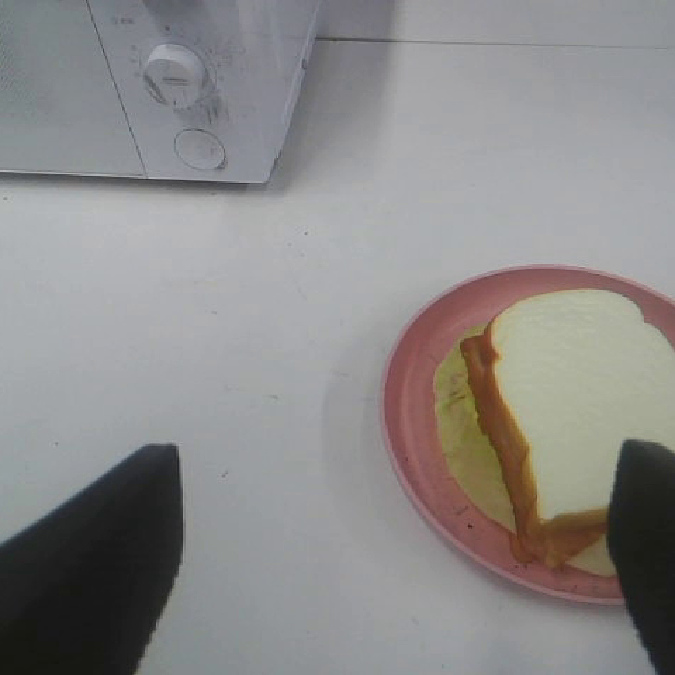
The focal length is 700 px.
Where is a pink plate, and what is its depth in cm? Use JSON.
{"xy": [476, 301], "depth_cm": 44.7}
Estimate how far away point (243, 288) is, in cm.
48.3
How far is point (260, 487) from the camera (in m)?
0.385
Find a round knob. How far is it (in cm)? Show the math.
Pixel: (176, 76)
Edge pixels: (152, 94), (198, 57)
Size in the image = √((198 − 152)² + (94 − 57)²) = 59 px
Real size ≈ 4.0 cm
Distance = focal length × real size ÷ size in the image = 700 × 4.0 ÷ 59 = 47.5 cm
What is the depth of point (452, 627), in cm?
33.8
